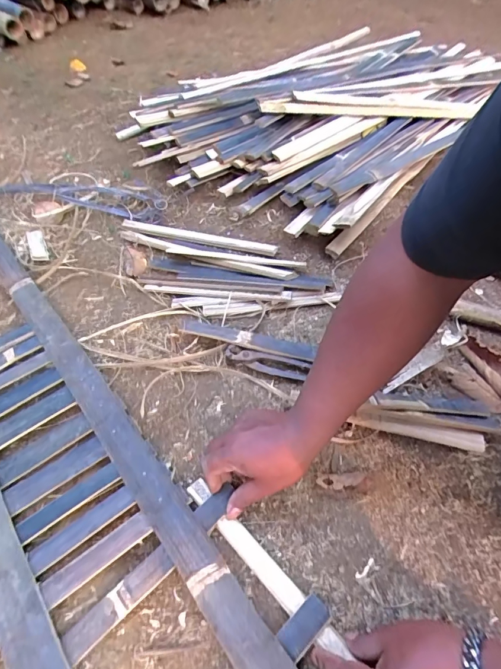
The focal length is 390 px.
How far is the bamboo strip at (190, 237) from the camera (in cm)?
75.0
